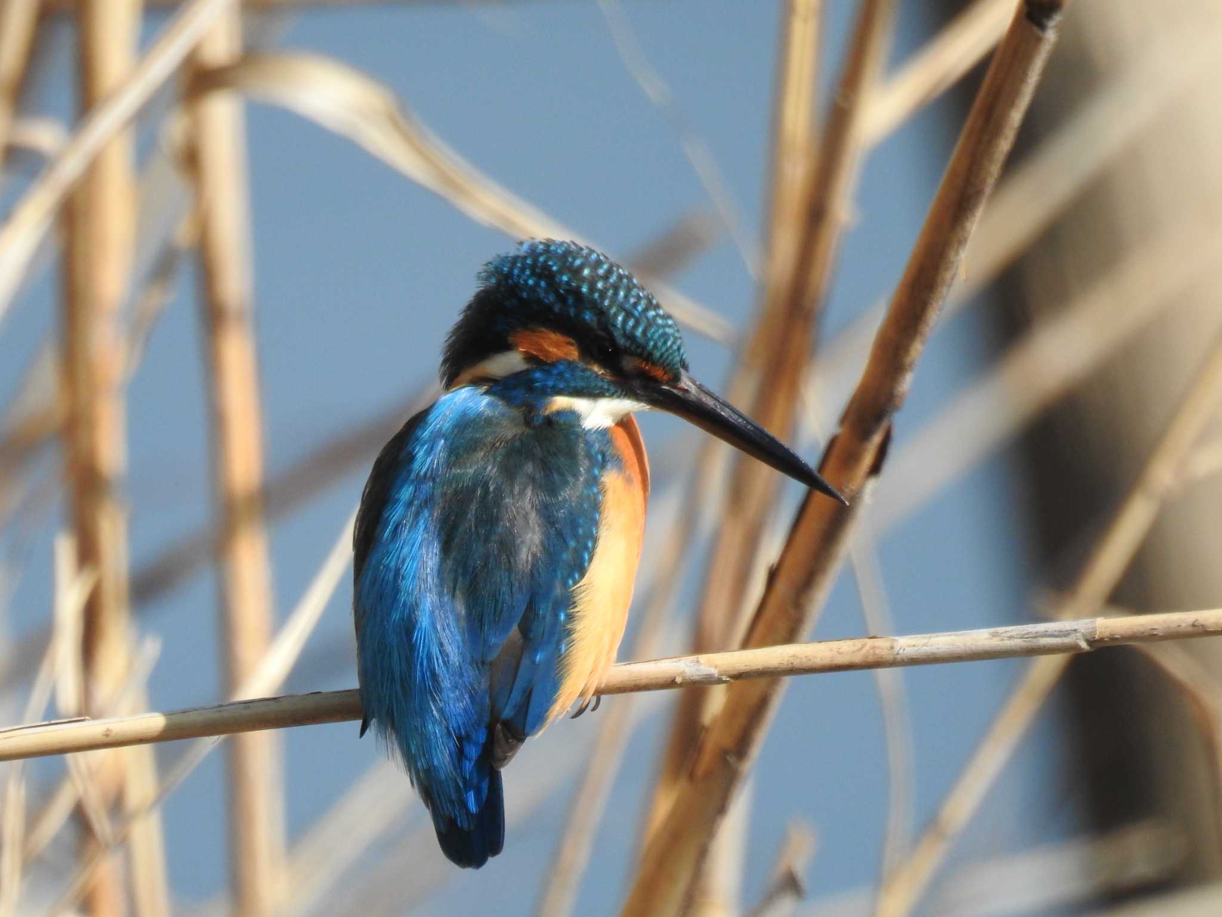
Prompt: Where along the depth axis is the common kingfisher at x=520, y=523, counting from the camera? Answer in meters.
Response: About 0.374 meters.

